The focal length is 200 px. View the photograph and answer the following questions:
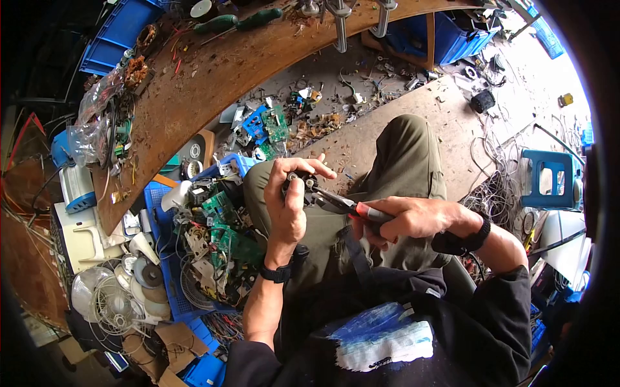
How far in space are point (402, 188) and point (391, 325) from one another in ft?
0.931

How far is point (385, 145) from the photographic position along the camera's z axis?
1.559ft

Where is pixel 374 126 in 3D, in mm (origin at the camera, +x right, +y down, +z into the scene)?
(372, -323, 865)

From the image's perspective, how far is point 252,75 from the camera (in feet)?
0.897

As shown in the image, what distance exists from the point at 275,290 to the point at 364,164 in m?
0.735

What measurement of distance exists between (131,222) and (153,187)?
0.893 feet

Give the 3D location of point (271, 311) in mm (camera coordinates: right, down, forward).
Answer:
(-49, 222, 326)

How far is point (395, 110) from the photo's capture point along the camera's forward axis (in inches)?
33.01

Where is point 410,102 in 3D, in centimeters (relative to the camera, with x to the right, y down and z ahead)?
(58.1, -46.9, 81.7)

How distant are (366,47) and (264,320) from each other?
4.190 ft

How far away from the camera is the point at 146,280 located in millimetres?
824

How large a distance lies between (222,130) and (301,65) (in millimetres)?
601

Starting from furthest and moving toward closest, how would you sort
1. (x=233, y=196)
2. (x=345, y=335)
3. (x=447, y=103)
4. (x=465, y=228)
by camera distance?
(x=447, y=103) → (x=233, y=196) → (x=345, y=335) → (x=465, y=228)

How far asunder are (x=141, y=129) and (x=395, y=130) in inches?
25.09

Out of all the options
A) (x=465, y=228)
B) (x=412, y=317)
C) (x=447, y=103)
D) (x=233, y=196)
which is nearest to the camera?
(x=465, y=228)

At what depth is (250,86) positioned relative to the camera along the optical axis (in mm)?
277

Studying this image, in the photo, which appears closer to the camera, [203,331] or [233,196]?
[233,196]

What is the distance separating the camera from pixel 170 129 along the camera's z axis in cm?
32.9

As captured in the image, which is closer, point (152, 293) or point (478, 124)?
point (478, 124)

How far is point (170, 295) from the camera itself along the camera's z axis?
2.822 ft

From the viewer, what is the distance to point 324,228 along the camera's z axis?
1.466 feet

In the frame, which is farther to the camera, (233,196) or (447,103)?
(447,103)

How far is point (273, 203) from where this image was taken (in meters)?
0.253
